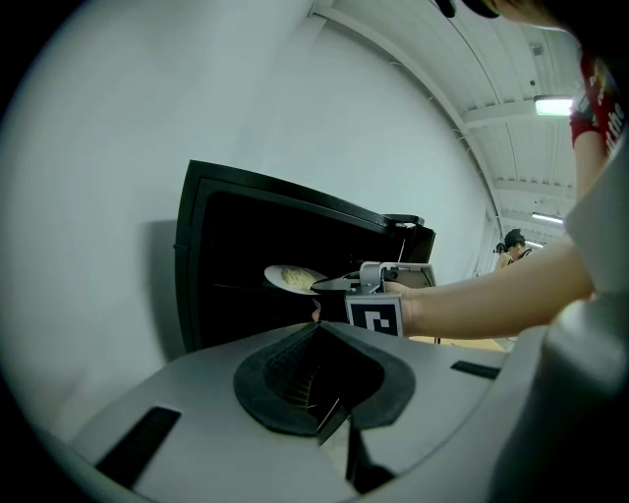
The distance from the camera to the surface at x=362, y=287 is 175mm.
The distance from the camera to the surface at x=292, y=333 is 88mm.
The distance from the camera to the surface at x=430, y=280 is 179mm.
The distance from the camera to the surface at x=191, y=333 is 171mm.
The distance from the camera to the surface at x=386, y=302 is 136mm.
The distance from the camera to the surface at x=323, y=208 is 211mm.
